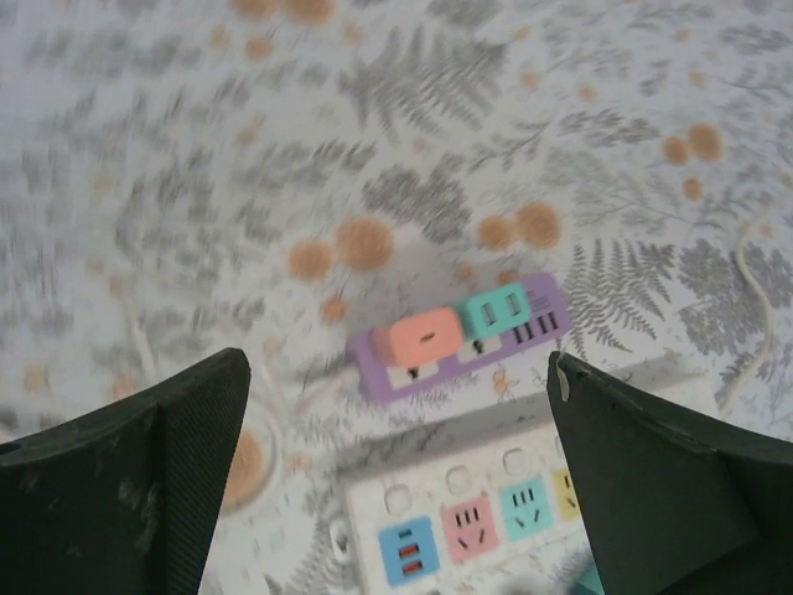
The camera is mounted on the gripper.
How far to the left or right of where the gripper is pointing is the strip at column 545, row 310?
Right 0.108m
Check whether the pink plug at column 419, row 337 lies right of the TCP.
Yes
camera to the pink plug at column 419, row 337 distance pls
About 0.273m
